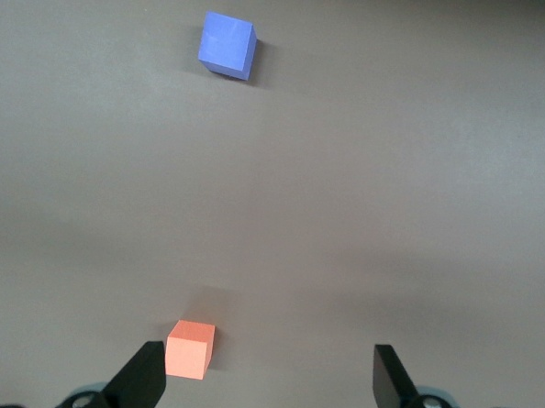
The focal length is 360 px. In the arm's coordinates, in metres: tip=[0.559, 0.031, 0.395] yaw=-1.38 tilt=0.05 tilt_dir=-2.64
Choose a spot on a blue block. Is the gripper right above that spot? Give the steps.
Blue block: pixel (229, 38)
Going straight down, the gripper lands at: (282, 218)
Gap right in the picture ≈ -0.062 m
Gap up in the picture ≈ 0.243 m
Picture right, in the arm's axes = (cos(yaw), sin(yaw)) = (cos(-1.38), sin(-1.38)) = (0.190, -0.982)
Picture up, in the arm's axes = (-sin(yaw), cos(yaw)) = (0.982, 0.190)
Move = gap right × picture right + gap up × picture up = -0.062 × (0.190, -0.982) + 0.243 × (0.982, 0.190) = (0.227, 0.107) m
New position = tip + move = (0.559, 0.031) + (0.227, 0.107) = (0.786, 0.138) m
Distance to move = √(0.227² + 0.107²) = 0.251 m
Lined up (within 0.02 m)? 0.251 ≥ 0.02, so no
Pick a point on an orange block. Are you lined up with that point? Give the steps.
Orange block: pixel (188, 350)
Going straight down, the gripper lands at: (282, 218)
Gap right in the picture ≈ -0.145 m
Gap up in the picture ≈ -0.192 m
Picture right, in the arm's axes = (cos(yaw), sin(yaw)) = (cos(-1.38), sin(-1.38)) = (0.190, -0.982)
Picture up, in the arm's axes = (-sin(yaw), cos(yaw)) = (0.982, 0.190)
Move = gap right × picture right + gap up × picture up = -0.145 × (0.190, -0.982) + (-0.192) × (0.982, 0.190) = (-0.216, 0.106) m
New position = tip + move = (0.559, 0.031) + (-0.216, 0.106) = (0.343, 0.137) m
Distance to move = √((-0.216)² + 0.106²) = 0.241 m
Lined up (within 0.02 m)? 0.241 ≥ 0.02, so no
